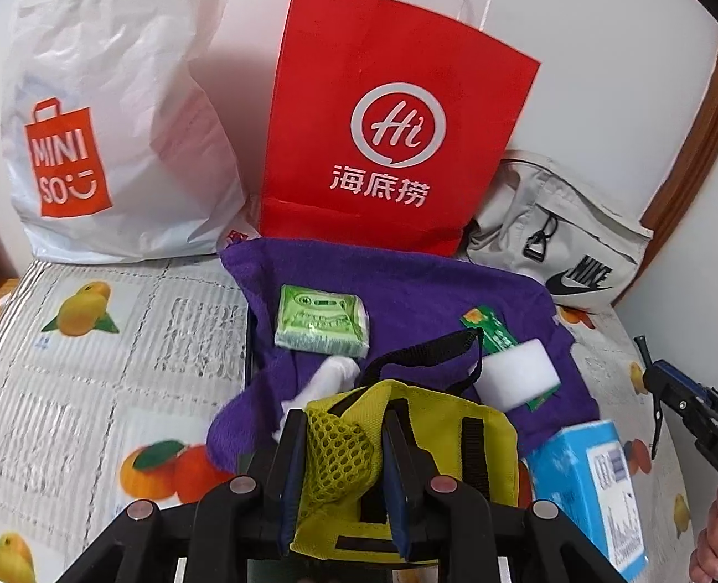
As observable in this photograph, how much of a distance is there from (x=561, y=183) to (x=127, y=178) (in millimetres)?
435

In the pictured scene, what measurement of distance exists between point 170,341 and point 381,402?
0.676ft

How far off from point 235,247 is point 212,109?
0.13 m

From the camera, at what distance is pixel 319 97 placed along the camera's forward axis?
25.9 cm

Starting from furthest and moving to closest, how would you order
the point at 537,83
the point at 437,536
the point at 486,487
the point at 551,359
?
the point at 537,83 → the point at 551,359 → the point at 486,487 → the point at 437,536

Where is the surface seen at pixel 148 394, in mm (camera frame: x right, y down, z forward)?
(-154, 72, 206)

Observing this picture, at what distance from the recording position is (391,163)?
1.008 ft

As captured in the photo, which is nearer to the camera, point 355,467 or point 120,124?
point 355,467

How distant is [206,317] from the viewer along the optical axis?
0.887 ft

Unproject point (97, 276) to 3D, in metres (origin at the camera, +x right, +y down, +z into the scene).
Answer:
(-0.254, -0.024, 0.262)

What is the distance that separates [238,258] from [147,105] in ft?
0.49

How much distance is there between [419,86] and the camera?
0.25 meters

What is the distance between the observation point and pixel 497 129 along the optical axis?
0.937 ft

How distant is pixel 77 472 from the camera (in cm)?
14.6

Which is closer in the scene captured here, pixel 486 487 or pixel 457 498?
pixel 457 498

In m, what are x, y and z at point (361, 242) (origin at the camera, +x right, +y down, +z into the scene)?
(0.003, -0.053, 0.369)

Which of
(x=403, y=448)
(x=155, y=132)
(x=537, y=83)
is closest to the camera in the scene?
(x=403, y=448)

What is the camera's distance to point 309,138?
28.6 cm

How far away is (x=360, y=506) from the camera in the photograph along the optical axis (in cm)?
9.3

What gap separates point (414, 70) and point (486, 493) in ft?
0.99

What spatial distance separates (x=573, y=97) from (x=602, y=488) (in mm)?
496

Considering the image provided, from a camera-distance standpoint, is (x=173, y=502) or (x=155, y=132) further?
(x=155, y=132)

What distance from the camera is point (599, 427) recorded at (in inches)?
8.90
